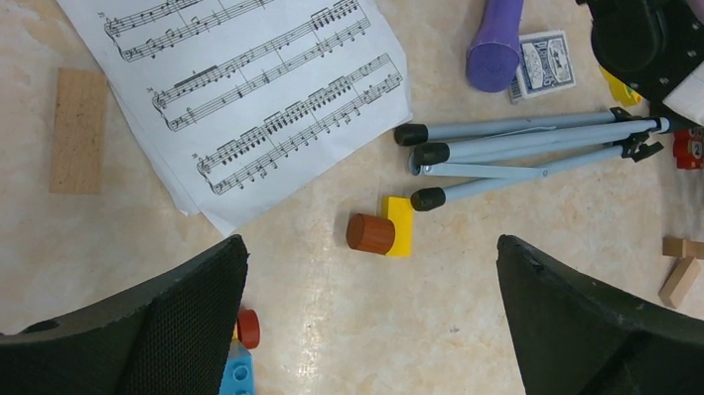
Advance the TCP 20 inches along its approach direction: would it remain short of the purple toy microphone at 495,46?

No.

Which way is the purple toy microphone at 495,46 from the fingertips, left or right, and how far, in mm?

112 millimeters to the right.

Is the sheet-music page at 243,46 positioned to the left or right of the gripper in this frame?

Left.

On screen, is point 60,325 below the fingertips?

Yes.

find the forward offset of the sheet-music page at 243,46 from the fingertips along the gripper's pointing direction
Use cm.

20.6 centimeters.

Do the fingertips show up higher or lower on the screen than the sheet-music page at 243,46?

Lower.

